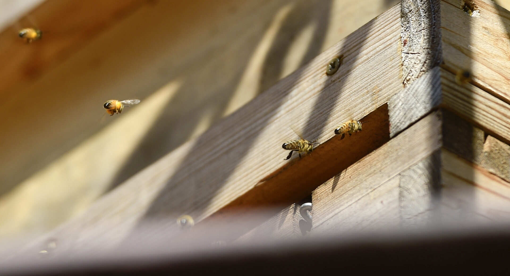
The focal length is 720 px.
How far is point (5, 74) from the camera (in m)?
0.425
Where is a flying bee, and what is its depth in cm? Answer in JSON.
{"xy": [299, 146], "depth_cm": 22.9}
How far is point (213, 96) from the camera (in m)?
0.373
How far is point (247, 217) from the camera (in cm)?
25.5
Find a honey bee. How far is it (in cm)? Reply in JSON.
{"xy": [118, 105], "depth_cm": 36.2}
